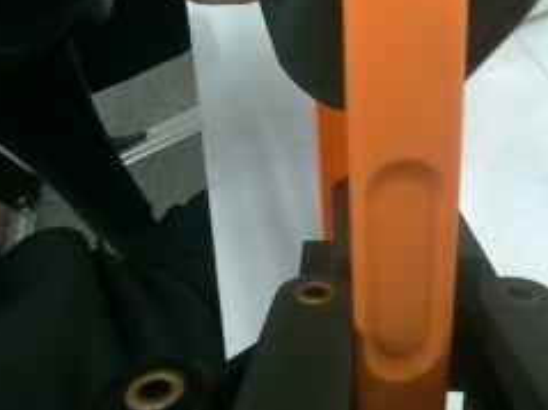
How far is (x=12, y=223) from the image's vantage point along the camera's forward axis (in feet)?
4.528

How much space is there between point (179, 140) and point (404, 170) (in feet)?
4.214

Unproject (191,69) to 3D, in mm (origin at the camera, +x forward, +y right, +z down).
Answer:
(1436, -228, -383)

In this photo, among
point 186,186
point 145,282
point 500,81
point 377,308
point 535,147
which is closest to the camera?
point 377,308

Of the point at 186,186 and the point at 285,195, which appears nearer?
the point at 285,195

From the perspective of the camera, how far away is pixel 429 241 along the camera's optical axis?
6.1 centimetres

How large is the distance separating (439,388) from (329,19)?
5.2 centimetres

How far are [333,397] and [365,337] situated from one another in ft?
0.050

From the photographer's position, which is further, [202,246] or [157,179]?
[157,179]

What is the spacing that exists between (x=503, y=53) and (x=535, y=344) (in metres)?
0.247

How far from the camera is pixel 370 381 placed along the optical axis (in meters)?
0.068

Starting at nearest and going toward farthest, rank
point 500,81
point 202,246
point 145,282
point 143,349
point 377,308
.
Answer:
1. point 377,308
2. point 500,81
3. point 143,349
4. point 145,282
5. point 202,246

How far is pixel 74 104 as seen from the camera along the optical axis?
43.3 centimetres

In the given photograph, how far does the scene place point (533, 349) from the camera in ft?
0.192

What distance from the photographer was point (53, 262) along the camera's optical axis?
32.9cm

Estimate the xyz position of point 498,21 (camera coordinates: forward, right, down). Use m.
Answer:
(0.067, 0.032, -0.026)

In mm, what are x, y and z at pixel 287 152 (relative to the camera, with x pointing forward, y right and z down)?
(291, 9, -31)

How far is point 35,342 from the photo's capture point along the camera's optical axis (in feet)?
0.944

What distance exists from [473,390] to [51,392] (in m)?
0.250

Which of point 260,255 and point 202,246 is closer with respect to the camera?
point 260,255

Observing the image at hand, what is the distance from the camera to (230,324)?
24.9 centimetres

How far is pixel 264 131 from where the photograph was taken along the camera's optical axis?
0.308m
